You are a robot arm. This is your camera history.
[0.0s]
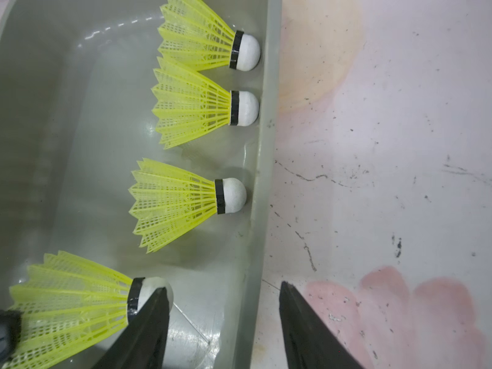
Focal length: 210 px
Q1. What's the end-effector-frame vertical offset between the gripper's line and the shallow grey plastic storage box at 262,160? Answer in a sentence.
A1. The gripper's vertical error to the shallow grey plastic storage box at 262,160, expressed in its own frame, is 4.7cm up.

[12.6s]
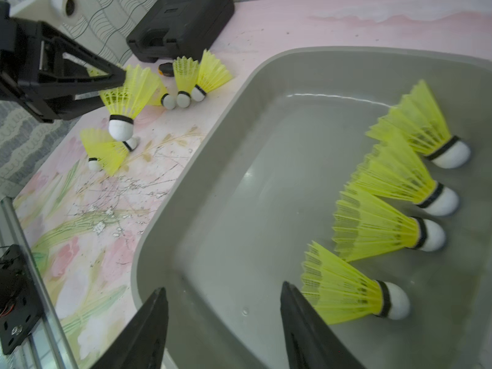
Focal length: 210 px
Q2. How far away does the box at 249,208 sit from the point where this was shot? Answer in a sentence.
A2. The distance from the camera to the box at 249,208 is 26.7cm.

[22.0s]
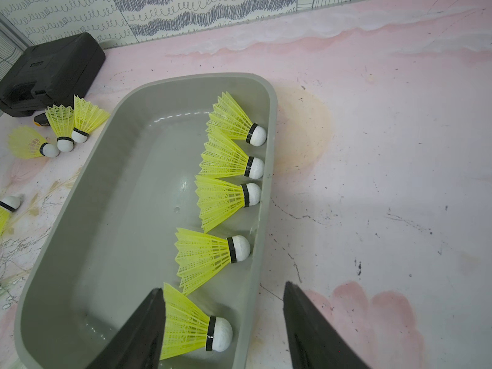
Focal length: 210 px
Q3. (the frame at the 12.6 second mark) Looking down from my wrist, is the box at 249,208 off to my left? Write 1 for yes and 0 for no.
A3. 0

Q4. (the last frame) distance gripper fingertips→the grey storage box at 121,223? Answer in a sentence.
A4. The straight-line distance between the gripper tips and the grey storage box at 121,223 is 25.7cm.

